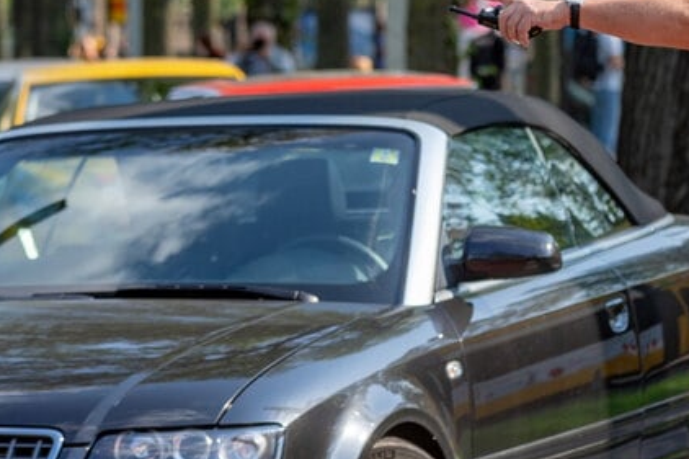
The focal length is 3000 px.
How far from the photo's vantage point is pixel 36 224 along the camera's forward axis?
773cm

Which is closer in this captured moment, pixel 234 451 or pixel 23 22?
pixel 234 451

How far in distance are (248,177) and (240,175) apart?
1.0 inches

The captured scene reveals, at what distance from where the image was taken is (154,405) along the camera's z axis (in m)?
6.21

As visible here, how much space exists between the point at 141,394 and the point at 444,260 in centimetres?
128

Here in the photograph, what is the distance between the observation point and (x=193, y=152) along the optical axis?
304 inches

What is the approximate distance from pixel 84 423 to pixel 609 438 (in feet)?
6.17

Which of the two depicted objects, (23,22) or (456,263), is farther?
(23,22)

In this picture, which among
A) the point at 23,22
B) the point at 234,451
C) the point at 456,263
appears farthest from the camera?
the point at 23,22

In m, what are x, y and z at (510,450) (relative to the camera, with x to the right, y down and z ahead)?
(0.40, 0.53, 7.15)

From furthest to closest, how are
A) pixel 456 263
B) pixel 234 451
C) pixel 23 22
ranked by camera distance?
1. pixel 23 22
2. pixel 456 263
3. pixel 234 451

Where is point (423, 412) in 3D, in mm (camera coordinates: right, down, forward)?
(177, 409, 6715)

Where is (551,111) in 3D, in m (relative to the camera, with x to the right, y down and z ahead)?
(0.57, -0.33, 8.37)

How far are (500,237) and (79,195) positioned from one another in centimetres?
119

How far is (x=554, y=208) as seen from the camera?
7.98 metres

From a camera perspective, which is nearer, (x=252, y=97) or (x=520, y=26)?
(x=520, y=26)

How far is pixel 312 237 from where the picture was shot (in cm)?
735

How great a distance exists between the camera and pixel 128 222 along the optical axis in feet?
24.8

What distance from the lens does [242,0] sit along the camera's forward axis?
118 feet

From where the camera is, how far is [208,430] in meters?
6.19

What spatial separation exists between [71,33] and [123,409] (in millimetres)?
42685

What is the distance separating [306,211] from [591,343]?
0.81 meters

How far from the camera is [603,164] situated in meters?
8.48
